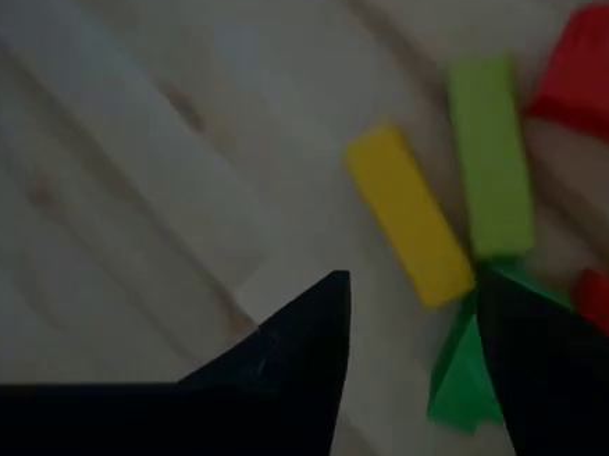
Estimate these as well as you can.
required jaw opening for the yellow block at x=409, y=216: 1 inch
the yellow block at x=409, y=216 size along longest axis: 3 inches
